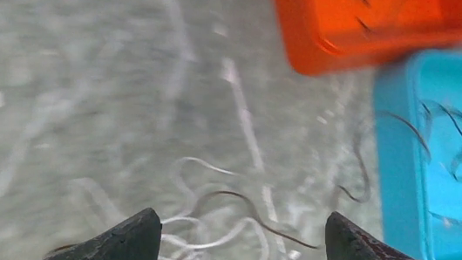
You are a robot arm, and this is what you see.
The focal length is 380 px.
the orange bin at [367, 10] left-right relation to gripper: Right.
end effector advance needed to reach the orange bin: 26.8 centimetres.
